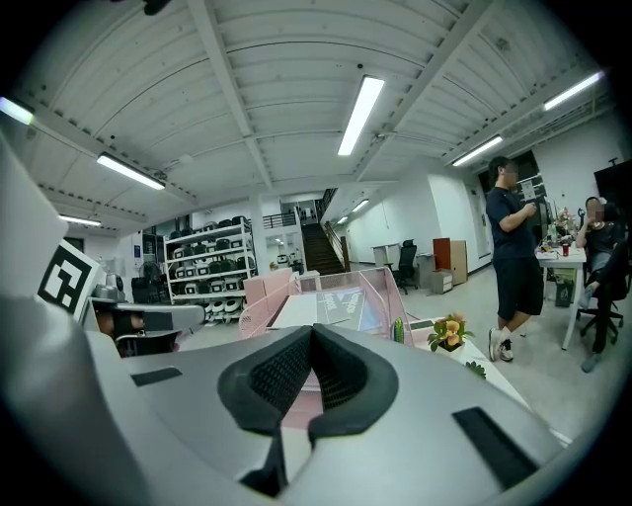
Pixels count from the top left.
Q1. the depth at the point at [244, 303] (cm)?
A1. 263.3cm

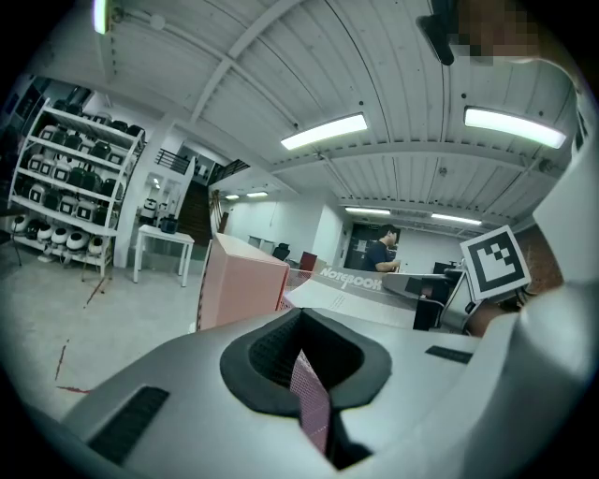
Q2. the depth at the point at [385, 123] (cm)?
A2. 132.7cm

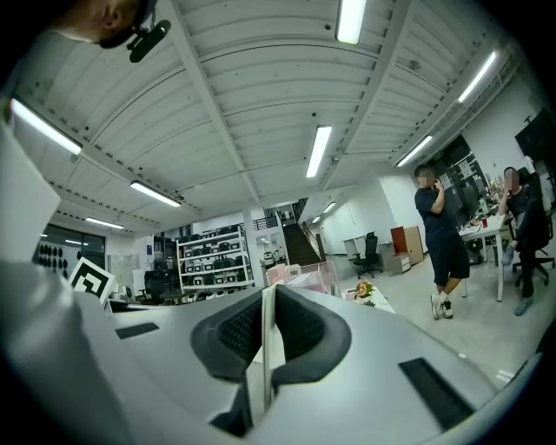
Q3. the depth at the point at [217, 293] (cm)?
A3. 295.9cm

